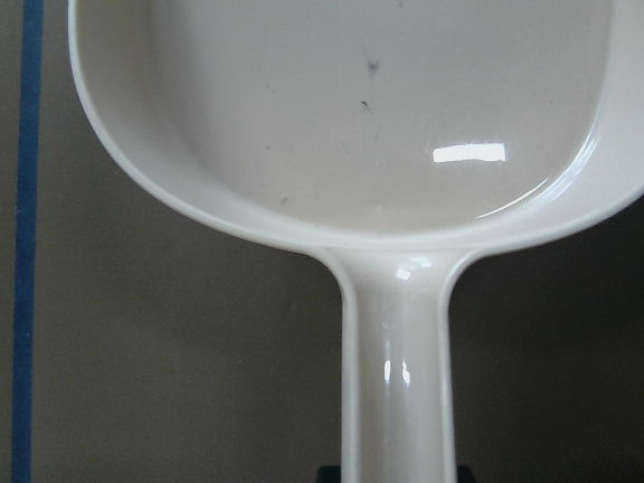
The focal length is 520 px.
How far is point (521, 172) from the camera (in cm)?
21.7
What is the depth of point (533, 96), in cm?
21.8
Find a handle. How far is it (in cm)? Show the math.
Location: (398, 435)
Edges: (343, 367), (450, 367)
Size in the image = 450 - 343 = 107 px
Real size ≈ 2.8 cm
Distance = focal length × real size / size in the image = 520 × 2.8 / 107 = 13.6 cm
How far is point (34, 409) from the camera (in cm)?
26.5
